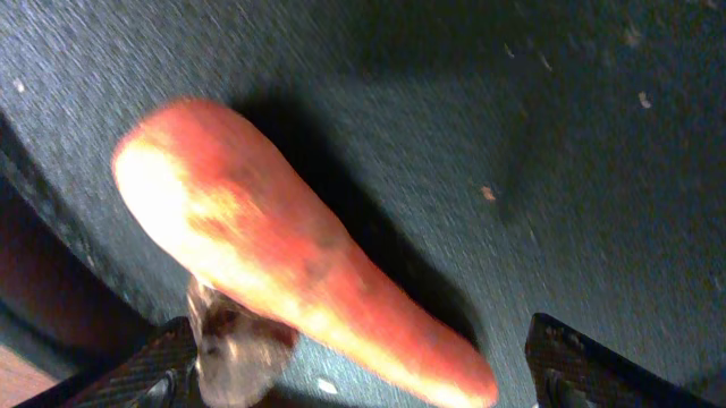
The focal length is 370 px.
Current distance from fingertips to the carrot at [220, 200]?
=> 4.9 centimeters
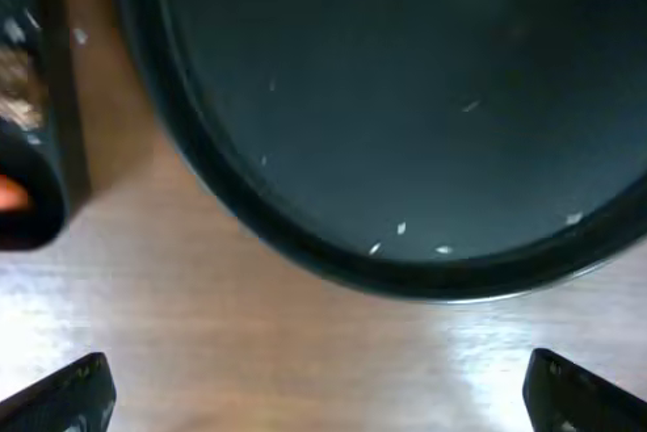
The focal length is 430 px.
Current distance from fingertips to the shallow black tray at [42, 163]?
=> 22.1 centimeters
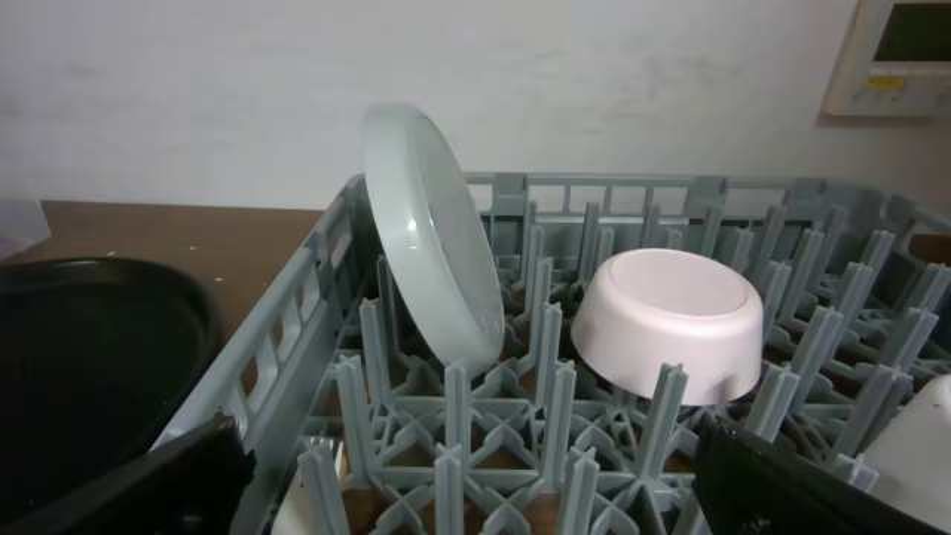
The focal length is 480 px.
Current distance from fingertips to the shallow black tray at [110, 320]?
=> 41.9 centimeters
